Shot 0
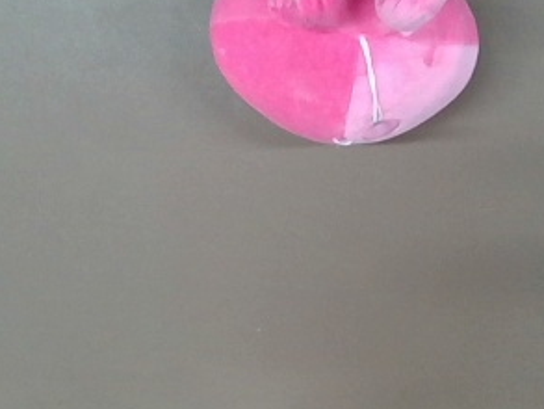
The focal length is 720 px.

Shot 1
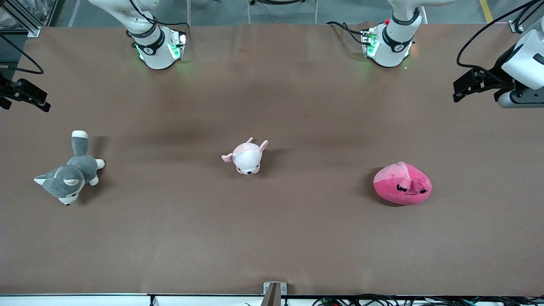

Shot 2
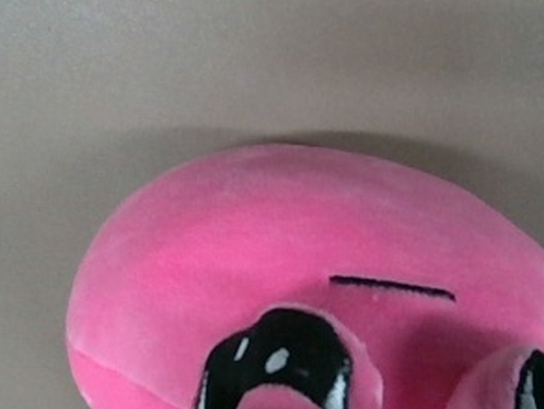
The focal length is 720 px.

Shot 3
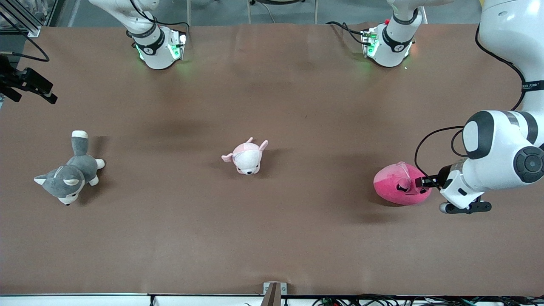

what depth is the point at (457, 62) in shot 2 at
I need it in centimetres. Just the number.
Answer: 29.6
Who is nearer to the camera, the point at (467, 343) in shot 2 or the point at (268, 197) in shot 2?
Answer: point at (467, 343) in shot 2
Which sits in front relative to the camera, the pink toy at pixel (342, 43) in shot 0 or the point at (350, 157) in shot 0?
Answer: pink toy at pixel (342, 43) in shot 0
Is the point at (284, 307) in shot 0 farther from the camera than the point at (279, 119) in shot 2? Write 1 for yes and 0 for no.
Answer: 1
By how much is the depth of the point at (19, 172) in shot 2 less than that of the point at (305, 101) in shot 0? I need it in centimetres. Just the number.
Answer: 17.7
